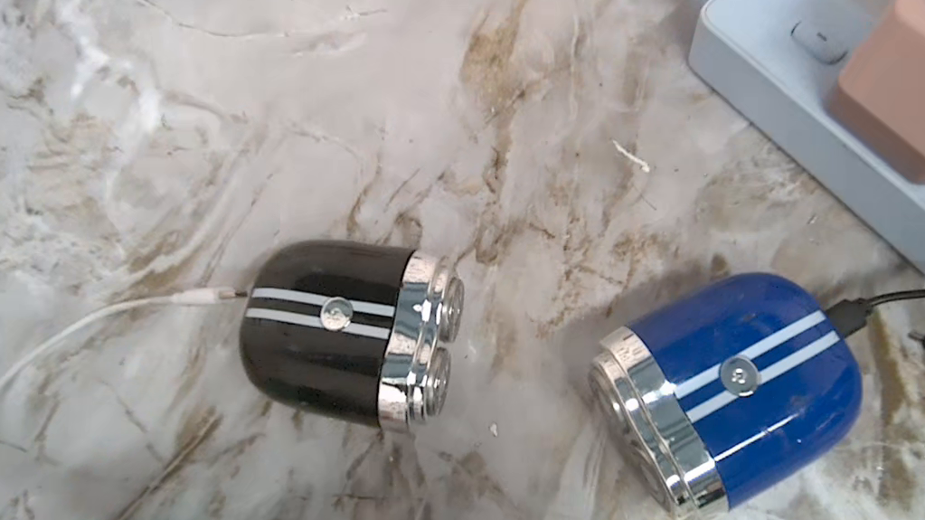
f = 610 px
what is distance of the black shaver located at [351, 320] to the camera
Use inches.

Approximately 7.4 inches.

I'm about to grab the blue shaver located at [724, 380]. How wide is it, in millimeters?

Approximately 68 millimeters.

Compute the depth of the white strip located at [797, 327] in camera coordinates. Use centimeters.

Approximately 17.6 centimeters.

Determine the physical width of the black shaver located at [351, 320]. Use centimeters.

Approximately 6.6 centimeters.

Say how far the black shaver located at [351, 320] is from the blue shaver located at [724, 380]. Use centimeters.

Approximately 10.9 centimeters.

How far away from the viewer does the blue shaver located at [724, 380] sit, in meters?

Approximately 0.170 meters.

